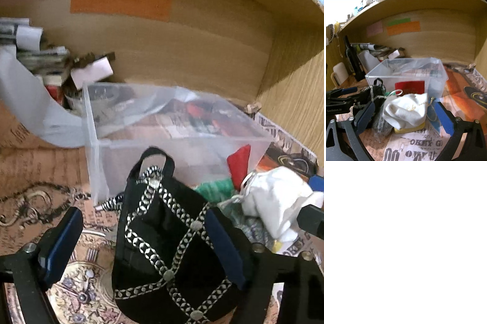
The Euclidean distance from the surface at [17, 93] to the surface at [74, 74] measures eleven centimetres.
The front-to-back separation from the surface at [204, 316] back to the surface at [92, 151] is four centimetres.
Along the camera's viewing axis, the surface at [74, 74] is twenty-eight centimetres out.
Of the pair the surface at [17, 93] and the surface at [71, 229], the one farther out is the surface at [17, 93].
The Euclidean distance from the surface at [245, 138] to the surface at [71, 229] measures twenty-one centimetres.
Of the surface at [118, 97] and the surface at [245, 138], the more distant from the viewpoint is the surface at [118, 97].
A string stretched from the surface at [92, 151] to the surface at [204, 316] would measure fifteen centimetres.
